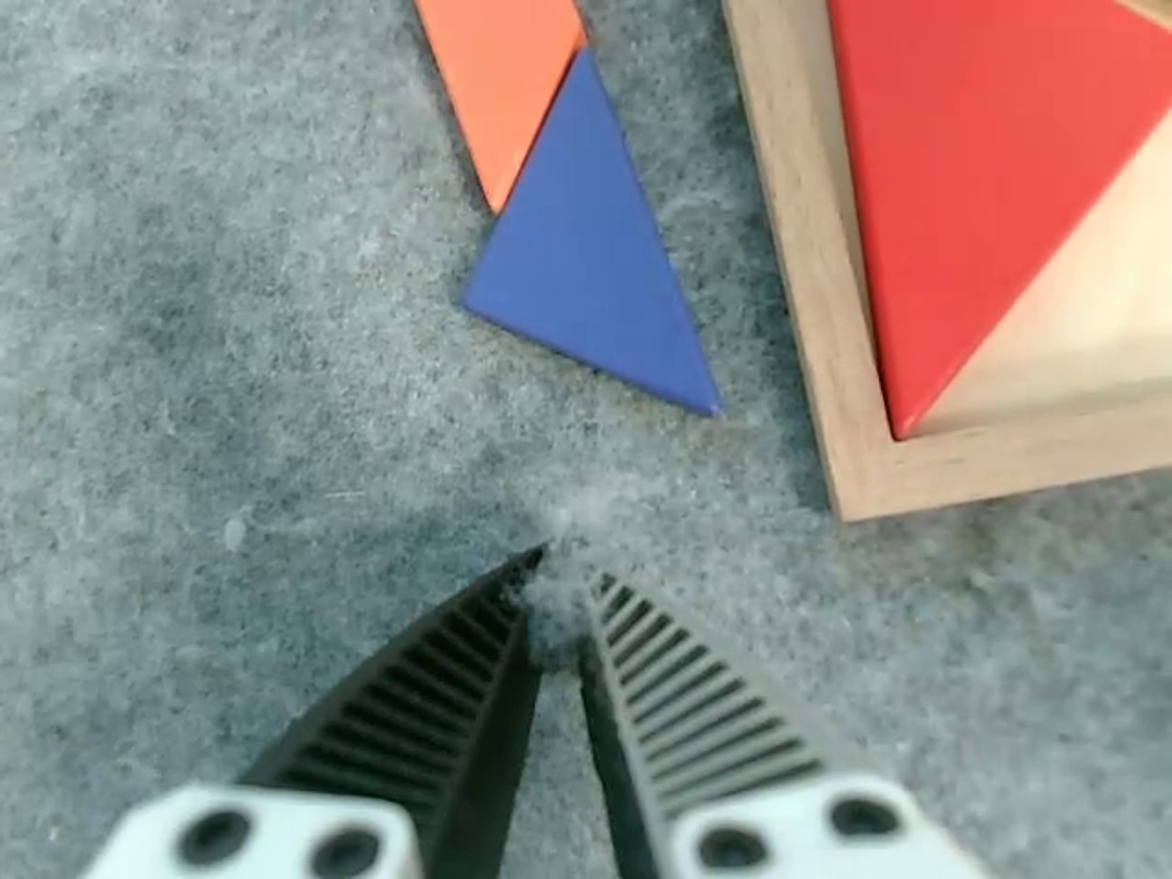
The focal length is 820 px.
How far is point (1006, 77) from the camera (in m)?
0.127
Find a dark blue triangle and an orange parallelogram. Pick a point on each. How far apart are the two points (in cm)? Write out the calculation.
Dark blue triangle: at (596, 255), depth ≈ 13.3 cm
Orange parallelogram: at (499, 75), depth ≈ 13.9 cm
Gap across the image ≈ 3.5 cm
Depth gap = 13.9 - 13.3 = 0.6 cm
Total distance = √(gap across the image² + depth gap²) = √(3.5² + 0.6²) = 3.6 cm
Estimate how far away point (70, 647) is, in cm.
16.0
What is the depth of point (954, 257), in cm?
12.6
